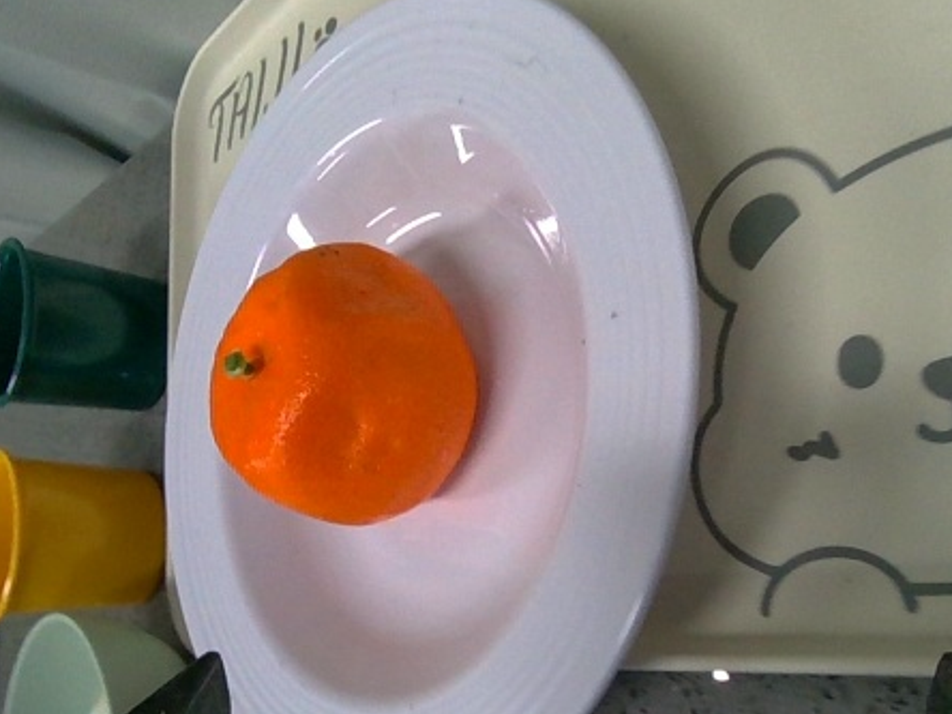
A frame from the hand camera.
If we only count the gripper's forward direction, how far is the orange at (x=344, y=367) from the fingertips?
0.115 metres

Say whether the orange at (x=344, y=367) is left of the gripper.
Yes

